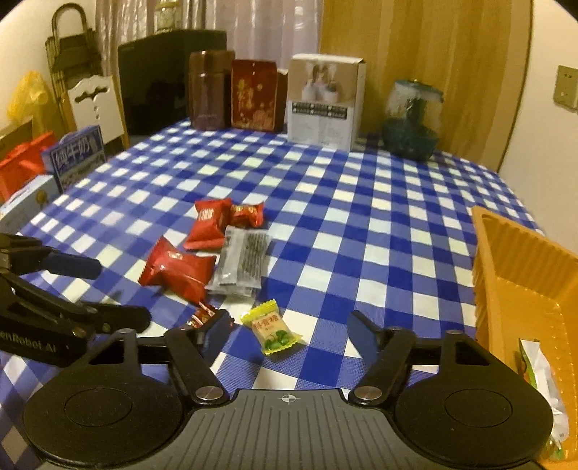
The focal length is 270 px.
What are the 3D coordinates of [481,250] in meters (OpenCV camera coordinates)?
(0.169, 0.000, 0.193)

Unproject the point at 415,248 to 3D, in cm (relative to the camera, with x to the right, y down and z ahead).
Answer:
(15.0, -0.2, 29.1)

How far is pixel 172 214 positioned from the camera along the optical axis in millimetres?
322

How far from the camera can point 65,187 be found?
651 mm

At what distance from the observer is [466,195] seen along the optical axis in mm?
408

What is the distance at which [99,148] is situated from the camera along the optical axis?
74.8 centimetres

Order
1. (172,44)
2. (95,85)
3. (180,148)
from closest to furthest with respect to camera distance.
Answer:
(180,148) → (172,44) → (95,85)

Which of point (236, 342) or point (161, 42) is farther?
point (161, 42)

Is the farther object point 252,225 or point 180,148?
point 180,148

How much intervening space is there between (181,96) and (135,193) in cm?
57.2

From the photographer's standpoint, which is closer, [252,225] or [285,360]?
[285,360]

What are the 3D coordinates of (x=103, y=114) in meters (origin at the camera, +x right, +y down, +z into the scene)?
(-1.002, -0.739, 1.082)

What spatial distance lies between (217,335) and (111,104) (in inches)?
63.57

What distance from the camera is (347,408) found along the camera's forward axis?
0.05 meters

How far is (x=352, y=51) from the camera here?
47.7cm

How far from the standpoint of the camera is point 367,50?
18.34 inches

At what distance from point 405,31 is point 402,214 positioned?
1.478 ft

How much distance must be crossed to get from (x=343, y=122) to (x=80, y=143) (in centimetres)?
83.6

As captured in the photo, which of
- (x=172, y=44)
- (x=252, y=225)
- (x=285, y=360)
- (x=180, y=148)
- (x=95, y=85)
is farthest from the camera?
(x=95, y=85)

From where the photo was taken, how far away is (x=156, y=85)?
28.14 inches

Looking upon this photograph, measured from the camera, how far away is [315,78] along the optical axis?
42.9 cm

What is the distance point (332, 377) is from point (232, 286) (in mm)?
108

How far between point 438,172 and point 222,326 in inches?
20.75
